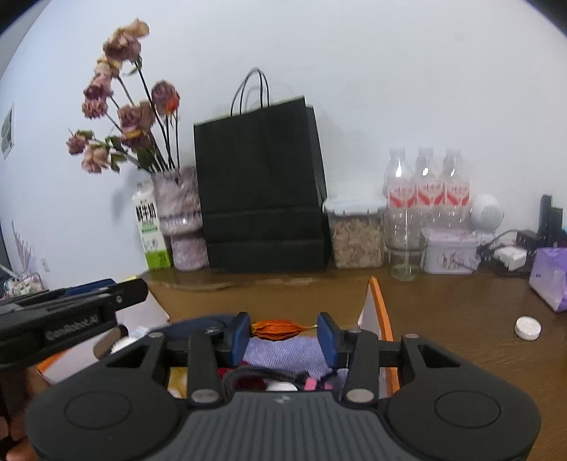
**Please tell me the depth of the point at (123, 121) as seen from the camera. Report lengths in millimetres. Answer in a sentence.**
The z-distance from the camera to the point at (123, 121) is 403 mm.

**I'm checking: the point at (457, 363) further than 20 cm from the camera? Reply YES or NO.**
NO

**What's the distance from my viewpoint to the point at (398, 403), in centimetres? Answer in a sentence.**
Measured from the camera, the point at (398, 403) is 5.1 cm away.

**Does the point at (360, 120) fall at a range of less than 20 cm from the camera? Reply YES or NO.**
NO

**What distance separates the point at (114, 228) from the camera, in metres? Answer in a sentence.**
Seen from the camera, the point at (114, 228) lies at a depth of 0.809 m.

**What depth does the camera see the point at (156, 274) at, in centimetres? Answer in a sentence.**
From the lens, the point at (156, 274) is about 62.4 cm away.

